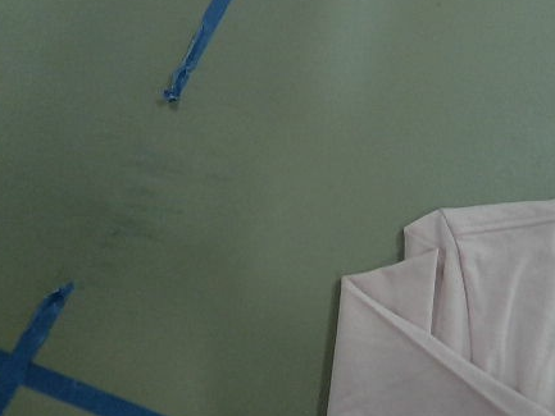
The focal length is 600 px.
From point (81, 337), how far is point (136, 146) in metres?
0.099

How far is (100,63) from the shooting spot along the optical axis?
1.073 ft

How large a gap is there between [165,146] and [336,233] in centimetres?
9.9

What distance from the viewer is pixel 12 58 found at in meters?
0.322

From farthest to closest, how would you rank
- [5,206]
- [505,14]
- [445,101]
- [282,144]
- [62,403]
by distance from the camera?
1. [505,14]
2. [445,101]
3. [282,144]
4. [5,206]
5. [62,403]

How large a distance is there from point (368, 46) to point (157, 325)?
202mm

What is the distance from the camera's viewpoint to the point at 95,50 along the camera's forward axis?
1.082 ft

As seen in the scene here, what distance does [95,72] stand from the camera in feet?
1.065

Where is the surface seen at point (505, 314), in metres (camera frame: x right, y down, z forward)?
(0.117, 0.055, 0.299)

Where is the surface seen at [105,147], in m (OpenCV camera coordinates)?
(-0.087, -0.030, 0.309)

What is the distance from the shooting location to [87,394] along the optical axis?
0.262 m

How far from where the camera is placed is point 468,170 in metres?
0.331

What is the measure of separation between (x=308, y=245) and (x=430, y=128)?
0.103m

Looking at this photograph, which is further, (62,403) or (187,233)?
(187,233)

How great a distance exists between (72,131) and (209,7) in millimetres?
109

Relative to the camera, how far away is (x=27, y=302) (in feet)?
0.901

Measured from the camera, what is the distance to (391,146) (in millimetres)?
330

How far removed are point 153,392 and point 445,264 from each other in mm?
157

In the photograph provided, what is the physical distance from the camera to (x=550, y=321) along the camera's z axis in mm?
300

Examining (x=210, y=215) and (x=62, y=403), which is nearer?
(x=62, y=403)

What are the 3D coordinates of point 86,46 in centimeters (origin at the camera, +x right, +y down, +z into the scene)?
(-10.3, -8.7, 33.0)

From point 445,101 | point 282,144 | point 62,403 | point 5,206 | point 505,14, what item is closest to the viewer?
point 62,403

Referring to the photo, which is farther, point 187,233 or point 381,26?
point 381,26
